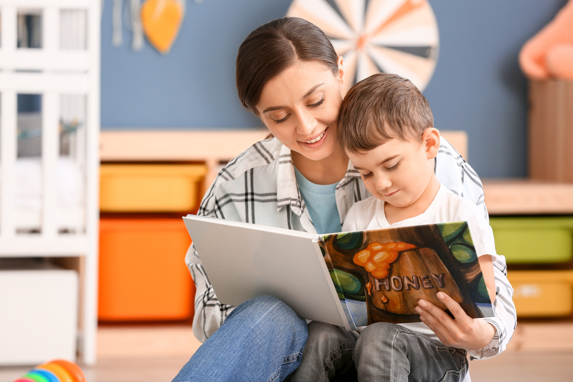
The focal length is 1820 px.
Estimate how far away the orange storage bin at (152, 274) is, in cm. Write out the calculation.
Opposite edges: (147, 216), (147, 321)
Actual size ≈ 19.8 cm
Size in the image = 321 - 216 = 105 px
Depth = focal length · actual size / size in the image = 1820 · 19.8 / 105 = 343.2 cm
